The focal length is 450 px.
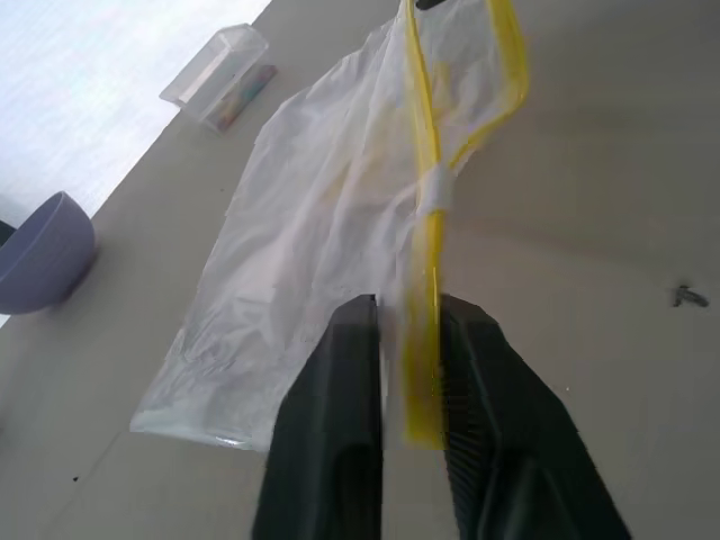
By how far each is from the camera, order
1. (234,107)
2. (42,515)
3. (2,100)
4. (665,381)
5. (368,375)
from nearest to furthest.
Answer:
(368,375)
(665,381)
(42,515)
(234,107)
(2,100)

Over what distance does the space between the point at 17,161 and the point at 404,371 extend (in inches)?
34.93

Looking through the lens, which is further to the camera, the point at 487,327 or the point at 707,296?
the point at 707,296

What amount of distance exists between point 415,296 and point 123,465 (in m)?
0.253

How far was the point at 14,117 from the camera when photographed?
0.693 metres

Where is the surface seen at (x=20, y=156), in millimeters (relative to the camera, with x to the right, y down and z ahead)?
(-563, -193, 727)

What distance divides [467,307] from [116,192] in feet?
2.177

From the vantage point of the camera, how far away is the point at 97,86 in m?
0.739

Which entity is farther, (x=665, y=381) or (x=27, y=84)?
(x=27, y=84)

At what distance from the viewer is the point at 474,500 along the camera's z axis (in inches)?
2.61

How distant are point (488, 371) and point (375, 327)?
0.064ft

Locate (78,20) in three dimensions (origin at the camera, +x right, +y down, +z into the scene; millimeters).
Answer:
(-439, -395, 682)

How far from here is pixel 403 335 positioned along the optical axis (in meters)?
0.088

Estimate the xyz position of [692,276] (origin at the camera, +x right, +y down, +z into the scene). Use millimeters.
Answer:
(100, 1, 131)

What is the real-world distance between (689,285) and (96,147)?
90.2 centimetres

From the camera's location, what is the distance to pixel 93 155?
2.599ft

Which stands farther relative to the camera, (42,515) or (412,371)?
(42,515)

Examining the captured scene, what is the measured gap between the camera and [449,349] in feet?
0.258

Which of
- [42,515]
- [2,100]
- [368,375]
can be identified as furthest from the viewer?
[2,100]

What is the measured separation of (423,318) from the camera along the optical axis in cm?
8.7

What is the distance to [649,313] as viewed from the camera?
0.437 ft

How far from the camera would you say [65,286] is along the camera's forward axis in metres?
0.463

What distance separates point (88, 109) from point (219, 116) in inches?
17.40
